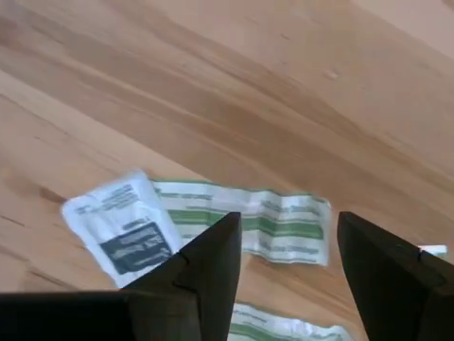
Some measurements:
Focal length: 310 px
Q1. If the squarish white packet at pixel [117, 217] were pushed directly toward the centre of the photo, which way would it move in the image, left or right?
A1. right

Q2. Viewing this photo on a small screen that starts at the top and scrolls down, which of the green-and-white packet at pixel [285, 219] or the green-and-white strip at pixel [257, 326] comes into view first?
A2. the green-and-white packet

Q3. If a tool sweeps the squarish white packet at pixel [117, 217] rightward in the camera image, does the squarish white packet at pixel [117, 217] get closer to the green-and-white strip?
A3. yes

